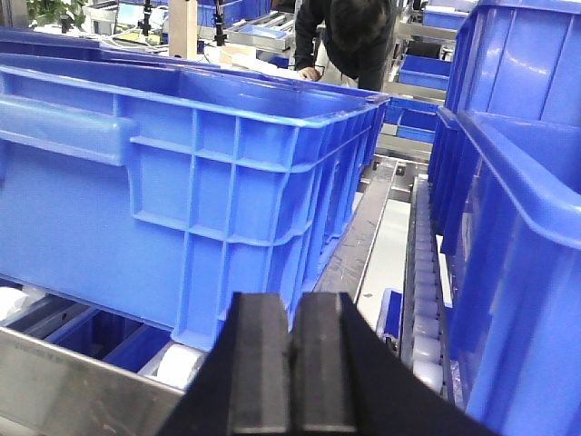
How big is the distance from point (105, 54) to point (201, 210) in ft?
1.836

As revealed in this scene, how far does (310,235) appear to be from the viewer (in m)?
0.343

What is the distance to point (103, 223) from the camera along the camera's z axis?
0.294 metres

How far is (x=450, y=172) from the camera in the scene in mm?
603

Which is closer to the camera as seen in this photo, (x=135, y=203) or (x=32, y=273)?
(x=135, y=203)

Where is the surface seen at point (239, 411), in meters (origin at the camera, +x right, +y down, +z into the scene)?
(-0.008, 0.034, 0.073)

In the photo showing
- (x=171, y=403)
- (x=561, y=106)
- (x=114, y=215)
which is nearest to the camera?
(x=171, y=403)

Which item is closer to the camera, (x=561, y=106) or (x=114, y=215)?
(x=114, y=215)

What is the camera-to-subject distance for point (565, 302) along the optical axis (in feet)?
0.586

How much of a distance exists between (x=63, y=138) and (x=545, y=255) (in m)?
0.257

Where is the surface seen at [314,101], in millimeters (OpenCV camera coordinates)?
(34, -143, 632)

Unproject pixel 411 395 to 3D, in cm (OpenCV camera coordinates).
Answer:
(2.0, 3.1, 7.3)

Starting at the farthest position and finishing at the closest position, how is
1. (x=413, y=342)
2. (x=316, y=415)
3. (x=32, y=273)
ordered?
(x=413, y=342) → (x=32, y=273) → (x=316, y=415)

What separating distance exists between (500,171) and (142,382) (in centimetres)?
22.5

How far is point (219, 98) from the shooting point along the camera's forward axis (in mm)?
666

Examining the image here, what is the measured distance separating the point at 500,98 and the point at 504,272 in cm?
40.8

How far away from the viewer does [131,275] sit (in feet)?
0.999

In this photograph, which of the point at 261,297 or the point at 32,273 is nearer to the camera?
the point at 261,297

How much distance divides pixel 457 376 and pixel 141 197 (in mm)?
250

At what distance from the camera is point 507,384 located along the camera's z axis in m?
0.211

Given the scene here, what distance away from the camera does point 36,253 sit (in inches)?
12.61

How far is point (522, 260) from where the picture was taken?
0.212m

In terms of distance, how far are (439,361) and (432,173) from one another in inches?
21.89
